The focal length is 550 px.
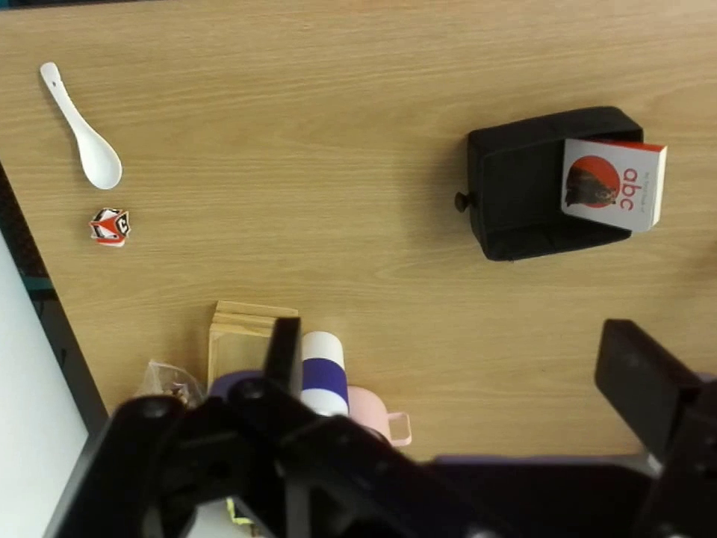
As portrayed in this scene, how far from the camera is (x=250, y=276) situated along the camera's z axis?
2.427 ft

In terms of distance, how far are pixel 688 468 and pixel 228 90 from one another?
0.59m

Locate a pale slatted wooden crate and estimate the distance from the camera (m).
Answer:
(241, 342), 0.757 m

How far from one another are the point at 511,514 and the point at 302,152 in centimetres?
59.0

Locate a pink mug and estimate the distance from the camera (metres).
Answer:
(369,406), 0.838 metres

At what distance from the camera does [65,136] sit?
0.63m

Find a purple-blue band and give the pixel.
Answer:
(323,373)

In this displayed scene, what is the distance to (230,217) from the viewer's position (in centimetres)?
68.8

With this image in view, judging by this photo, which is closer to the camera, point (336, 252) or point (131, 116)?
point (131, 116)

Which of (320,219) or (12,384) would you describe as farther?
(12,384)

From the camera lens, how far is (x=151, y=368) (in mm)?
823

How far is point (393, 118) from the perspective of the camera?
619 mm

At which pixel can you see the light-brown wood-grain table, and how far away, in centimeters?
[292,225], 69.5 centimeters

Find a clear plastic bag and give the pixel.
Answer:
[172,380]

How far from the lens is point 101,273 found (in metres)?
0.74

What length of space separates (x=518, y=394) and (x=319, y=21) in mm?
626

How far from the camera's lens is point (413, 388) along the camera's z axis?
2.839 ft

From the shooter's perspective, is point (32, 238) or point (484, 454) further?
point (484, 454)

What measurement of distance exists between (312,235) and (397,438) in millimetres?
382

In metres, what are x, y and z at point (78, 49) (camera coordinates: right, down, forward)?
(-0.295, -0.231, 0.574)

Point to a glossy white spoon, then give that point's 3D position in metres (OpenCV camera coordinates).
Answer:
(87, 138), at (-0.308, -0.148, 0.620)

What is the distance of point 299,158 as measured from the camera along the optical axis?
0.64m

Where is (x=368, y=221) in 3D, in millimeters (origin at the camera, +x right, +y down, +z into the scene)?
(13, -60, 693)
